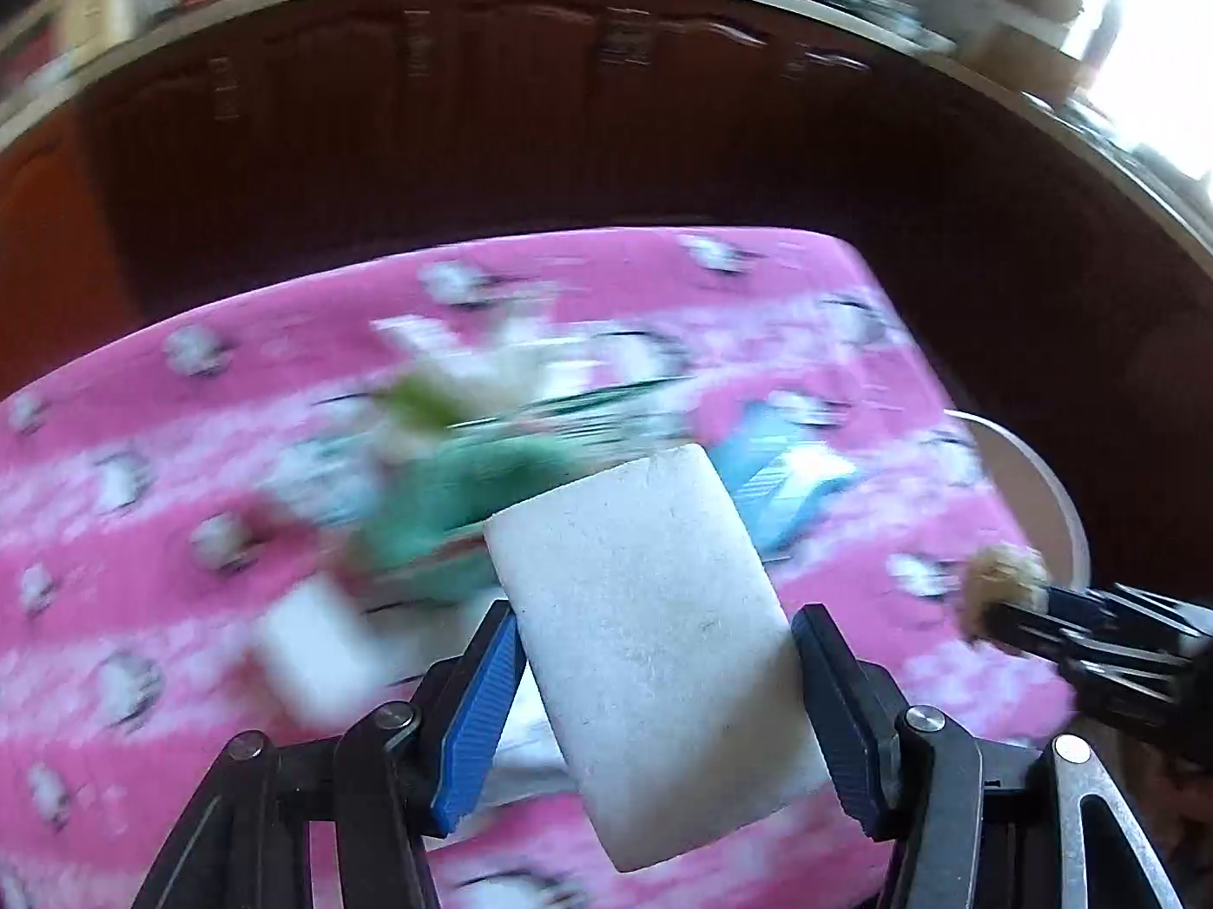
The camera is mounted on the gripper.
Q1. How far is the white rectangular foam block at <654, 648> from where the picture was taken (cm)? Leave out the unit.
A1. 10.9

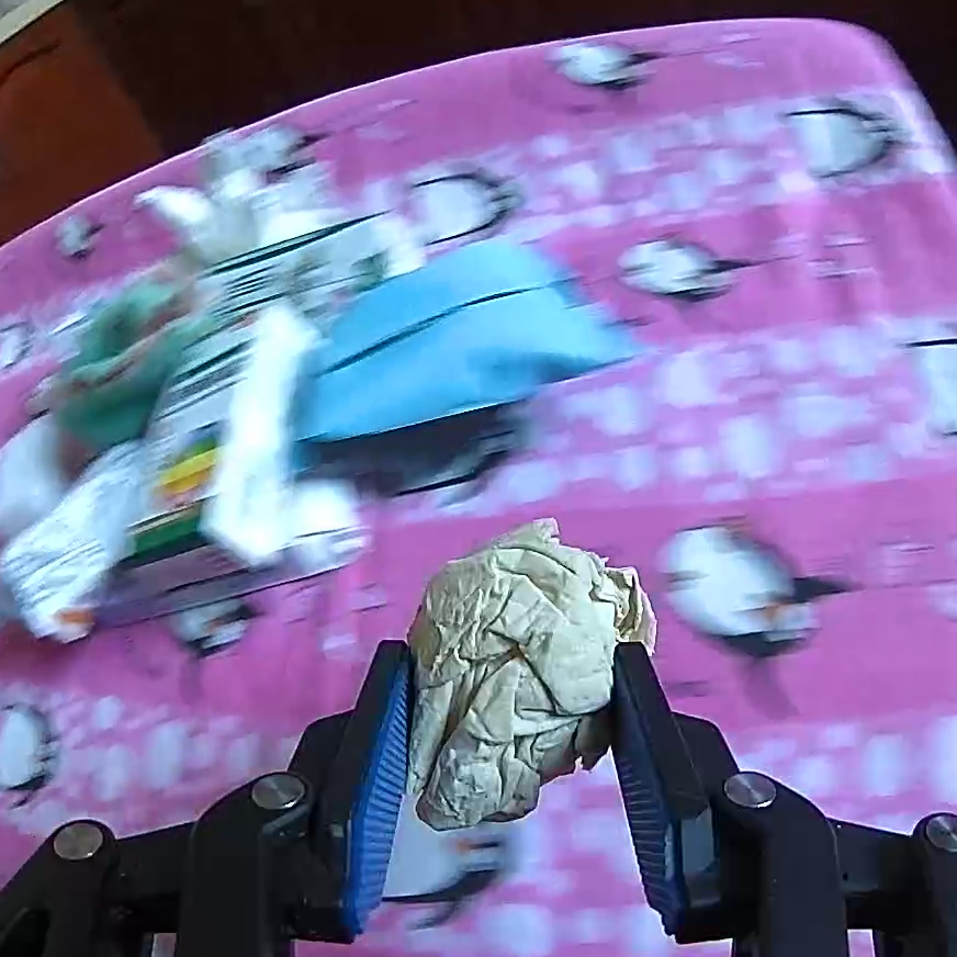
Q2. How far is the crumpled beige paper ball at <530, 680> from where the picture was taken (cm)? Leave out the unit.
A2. 9.6

